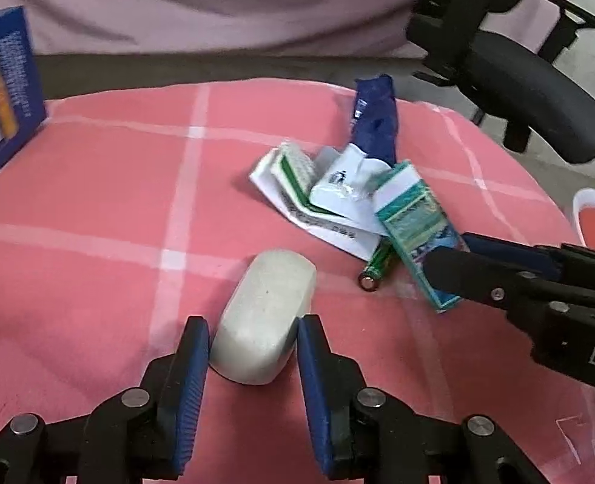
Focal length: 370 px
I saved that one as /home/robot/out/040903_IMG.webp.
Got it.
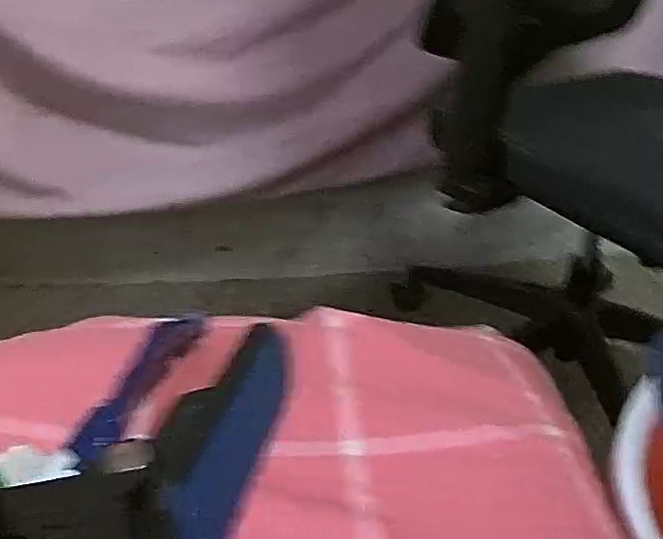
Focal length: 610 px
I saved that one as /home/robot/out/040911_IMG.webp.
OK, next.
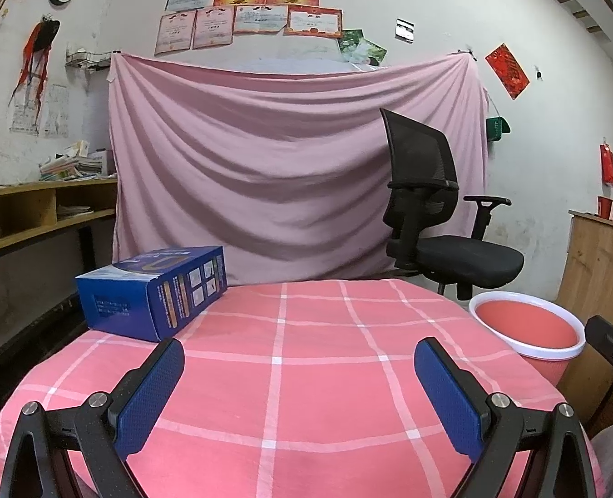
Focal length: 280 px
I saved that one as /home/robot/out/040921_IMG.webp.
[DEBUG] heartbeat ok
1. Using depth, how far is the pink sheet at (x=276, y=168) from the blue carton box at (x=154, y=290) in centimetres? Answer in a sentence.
The straight-line distance between the pink sheet at (x=276, y=168) and the blue carton box at (x=154, y=290) is 96.2 centimetres.
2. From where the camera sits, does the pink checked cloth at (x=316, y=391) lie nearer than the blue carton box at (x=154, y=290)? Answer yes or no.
yes
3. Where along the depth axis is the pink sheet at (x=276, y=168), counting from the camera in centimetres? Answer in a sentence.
From the lens, the pink sheet at (x=276, y=168) is about 113.8 centimetres away.
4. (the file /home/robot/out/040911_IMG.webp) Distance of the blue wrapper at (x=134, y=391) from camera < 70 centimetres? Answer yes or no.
yes
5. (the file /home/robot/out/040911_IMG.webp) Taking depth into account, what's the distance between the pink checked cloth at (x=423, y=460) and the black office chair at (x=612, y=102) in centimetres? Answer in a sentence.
As the crow flies, the pink checked cloth at (x=423, y=460) to the black office chair at (x=612, y=102) is 60.8 centimetres.
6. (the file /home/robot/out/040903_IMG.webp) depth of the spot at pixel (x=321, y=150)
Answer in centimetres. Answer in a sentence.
Looking through the camera, the spot at pixel (x=321, y=150) is about 21.9 centimetres away.
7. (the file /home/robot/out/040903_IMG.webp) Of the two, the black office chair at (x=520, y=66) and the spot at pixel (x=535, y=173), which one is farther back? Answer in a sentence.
Of the black office chair at (x=520, y=66) and the spot at pixel (x=535, y=173), the more remote from the camera is the spot at pixel (x=535, y=173).
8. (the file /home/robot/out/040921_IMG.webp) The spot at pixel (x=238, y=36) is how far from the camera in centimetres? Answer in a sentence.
The spot at pixel (x=238, y=36) has a depth from the camera of 103.3 centimetres.
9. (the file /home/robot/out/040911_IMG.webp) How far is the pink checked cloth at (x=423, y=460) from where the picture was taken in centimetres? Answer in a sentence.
The pink checked cloth at (x=423, y=460) appears at a camera distance of 28.2 centimetres.
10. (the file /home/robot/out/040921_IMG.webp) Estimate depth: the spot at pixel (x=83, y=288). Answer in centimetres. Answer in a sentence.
The spot at pixel (x=83, y=288) has a depth from the camera of 26.8 centimetres.
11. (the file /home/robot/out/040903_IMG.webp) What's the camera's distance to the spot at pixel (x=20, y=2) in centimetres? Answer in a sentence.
Measured from the camera, the spot at pixel (x=20, y=2) is 57.3 centimetres away.
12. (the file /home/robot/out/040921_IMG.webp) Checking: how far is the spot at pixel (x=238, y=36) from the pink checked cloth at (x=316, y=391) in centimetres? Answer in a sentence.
The estimated distance from the pink checked cloth at (x=316, y=391) to the spot at pixel (x=238, y=36) is 145.9 centimetres.
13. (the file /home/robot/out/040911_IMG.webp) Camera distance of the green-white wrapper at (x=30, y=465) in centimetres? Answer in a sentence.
From the lens, the green-white wrapper at (x=30, y=465) is about 25.0 centimetres away.
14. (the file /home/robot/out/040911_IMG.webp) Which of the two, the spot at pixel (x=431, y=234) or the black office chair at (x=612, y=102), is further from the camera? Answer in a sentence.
Between the spot at pixel (x=431, y=234) and the black office chair at (x=612, y=102), the object deeper in the scene is the spot at pixel (x=431, y=234).
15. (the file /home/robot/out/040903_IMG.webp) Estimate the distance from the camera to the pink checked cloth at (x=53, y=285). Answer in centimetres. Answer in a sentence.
As far as I can tell, the pink checked cloth at (x=53, y=285) is 11.9 centimetres from the camera.
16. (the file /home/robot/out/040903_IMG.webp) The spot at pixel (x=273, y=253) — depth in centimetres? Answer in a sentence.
Relative to the camera, the spot at pixel (x=273, y=253) sits at a depth of 13.9 centimetres.
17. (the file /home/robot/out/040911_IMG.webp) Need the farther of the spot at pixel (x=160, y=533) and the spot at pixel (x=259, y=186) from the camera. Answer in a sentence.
Comparing how far the spot at pixel (x=160, y=533) and the spot at pixel (x=259, y=186) are from the camera, the farther is the spot at pixel (x=259, y=186).
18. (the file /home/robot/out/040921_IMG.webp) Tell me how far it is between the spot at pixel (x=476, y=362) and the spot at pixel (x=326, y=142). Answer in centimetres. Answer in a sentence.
Between the spot at pixel (x=476, y=362) and the spot at pixel (x=326, y=142), the distance is 109.3 centimetres.
